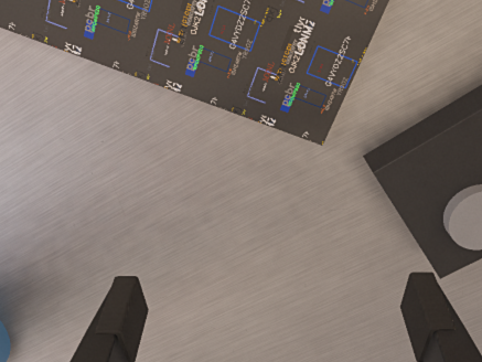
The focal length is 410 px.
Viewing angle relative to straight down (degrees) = 24°
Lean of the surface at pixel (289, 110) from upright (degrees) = 90°
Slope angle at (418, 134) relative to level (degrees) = 90°
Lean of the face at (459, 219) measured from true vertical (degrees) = 90°
